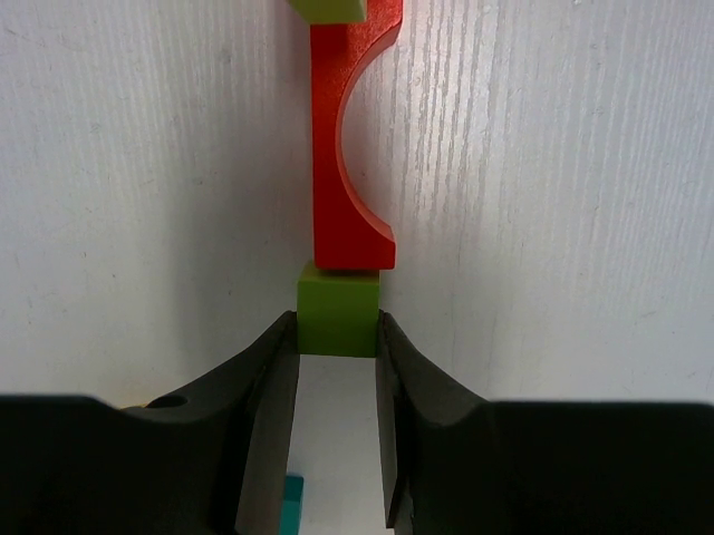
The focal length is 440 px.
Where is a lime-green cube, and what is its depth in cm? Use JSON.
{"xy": [337, 310], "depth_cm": 13.3}
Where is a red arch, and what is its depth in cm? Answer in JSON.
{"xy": [341, 190], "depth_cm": 12.6}
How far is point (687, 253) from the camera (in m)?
0.155
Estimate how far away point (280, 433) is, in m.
0.103
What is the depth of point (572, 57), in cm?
13.6
